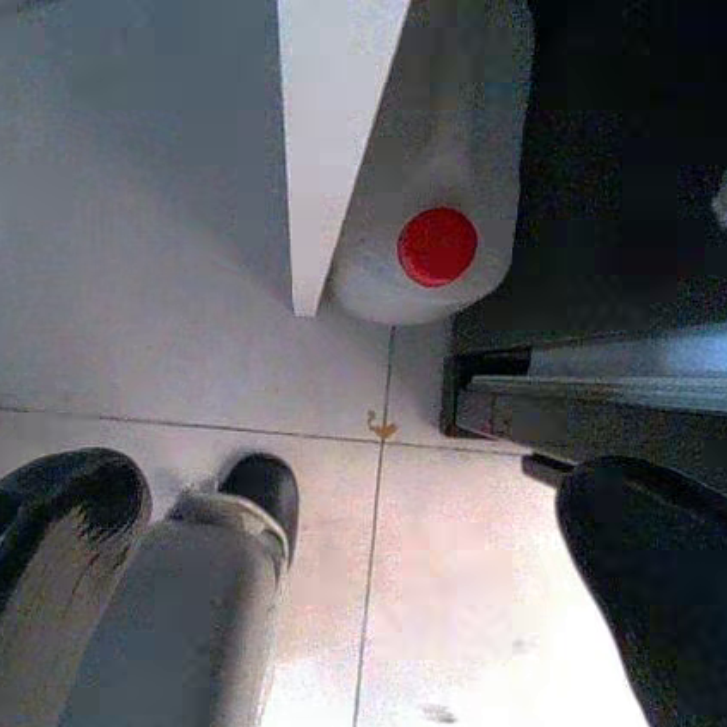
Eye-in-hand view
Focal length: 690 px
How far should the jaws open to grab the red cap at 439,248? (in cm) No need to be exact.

5

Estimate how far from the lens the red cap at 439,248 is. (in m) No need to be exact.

0.41

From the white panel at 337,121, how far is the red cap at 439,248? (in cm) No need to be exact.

26

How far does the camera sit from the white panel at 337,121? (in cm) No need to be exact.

16

